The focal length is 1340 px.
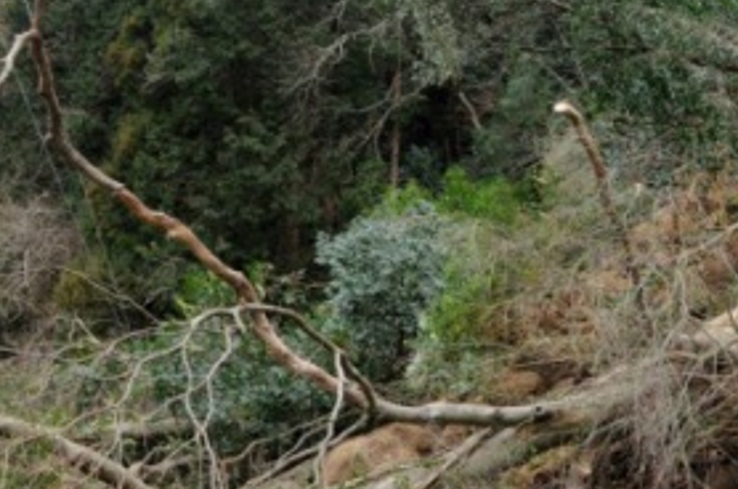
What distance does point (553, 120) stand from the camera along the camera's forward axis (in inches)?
590

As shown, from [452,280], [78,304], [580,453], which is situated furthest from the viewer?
[78,304]

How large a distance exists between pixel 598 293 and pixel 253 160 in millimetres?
11854

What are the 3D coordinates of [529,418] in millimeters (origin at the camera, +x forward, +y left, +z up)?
(9148, -1096, -1193)

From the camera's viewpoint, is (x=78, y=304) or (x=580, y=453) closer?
(x=580, y=453)

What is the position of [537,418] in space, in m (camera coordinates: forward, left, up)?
(9.22, -1.16, -1.20)

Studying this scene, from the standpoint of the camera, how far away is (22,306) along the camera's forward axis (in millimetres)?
21675

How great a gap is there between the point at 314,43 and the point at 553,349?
38.0 feet

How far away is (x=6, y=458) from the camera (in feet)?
25.5

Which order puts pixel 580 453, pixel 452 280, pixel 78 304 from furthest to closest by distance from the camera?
pixel 78 304 → pixel 452 280 → pixel 580 453

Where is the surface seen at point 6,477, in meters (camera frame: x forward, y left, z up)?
(7.67, 1.95, -1.27)

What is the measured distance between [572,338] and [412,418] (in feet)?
8.18

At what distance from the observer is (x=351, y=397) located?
28.1ft

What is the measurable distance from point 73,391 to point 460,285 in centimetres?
435

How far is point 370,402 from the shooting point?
8.15 meters

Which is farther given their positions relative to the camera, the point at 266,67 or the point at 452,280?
the point at 266,67

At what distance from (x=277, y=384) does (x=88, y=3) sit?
1521cm

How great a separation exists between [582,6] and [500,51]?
2.76 m

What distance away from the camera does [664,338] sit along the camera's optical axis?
8.99 meters

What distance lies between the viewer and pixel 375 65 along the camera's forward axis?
22318 mm

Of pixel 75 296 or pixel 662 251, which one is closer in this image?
pixel 662 251

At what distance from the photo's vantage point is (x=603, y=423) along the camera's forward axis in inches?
363

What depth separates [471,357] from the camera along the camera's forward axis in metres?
11.5
